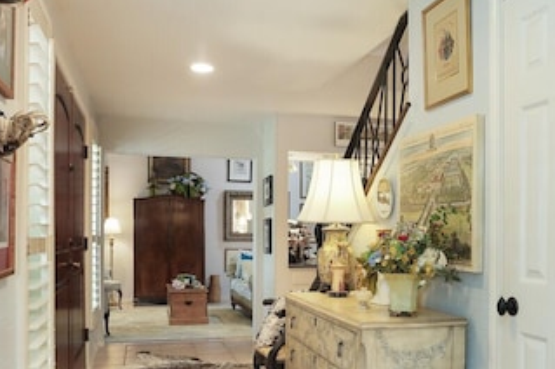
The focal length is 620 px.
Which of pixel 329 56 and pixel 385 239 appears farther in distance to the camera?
pixel 329 56

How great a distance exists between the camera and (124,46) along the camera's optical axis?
4235 millimetres

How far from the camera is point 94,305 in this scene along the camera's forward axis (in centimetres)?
598

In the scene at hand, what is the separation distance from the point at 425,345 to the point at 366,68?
3.19 m

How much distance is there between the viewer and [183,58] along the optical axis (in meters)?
4.48

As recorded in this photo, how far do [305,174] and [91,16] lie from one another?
630 centimetres

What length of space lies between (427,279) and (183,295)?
589 centimetres

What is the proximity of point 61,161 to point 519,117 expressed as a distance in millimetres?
2590

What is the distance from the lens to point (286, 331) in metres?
3.64

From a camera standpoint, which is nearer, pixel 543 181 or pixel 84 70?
pixel 543 181

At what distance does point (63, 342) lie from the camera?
3.77 meters

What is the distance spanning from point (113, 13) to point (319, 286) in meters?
1.98

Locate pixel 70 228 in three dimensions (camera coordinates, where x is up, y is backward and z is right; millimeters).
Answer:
(-292, -4075, -1302)

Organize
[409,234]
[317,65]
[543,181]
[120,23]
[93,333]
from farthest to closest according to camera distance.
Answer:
[93,333], [317,65], [120,23], [409,234], [543,181]

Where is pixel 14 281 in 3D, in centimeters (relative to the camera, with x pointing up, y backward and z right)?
(-35, -227, -92)

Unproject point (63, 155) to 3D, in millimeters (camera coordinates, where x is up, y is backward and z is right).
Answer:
(156, -3800, -1238)

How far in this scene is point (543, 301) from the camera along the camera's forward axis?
2024 millimetres

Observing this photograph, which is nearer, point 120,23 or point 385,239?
point 385,239

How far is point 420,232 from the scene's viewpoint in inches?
103

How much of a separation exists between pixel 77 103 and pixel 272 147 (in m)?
2.14

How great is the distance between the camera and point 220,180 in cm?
1094

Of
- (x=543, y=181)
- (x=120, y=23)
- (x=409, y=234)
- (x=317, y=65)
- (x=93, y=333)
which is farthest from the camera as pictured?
(x=93, y=333)

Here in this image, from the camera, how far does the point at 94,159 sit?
597 cm
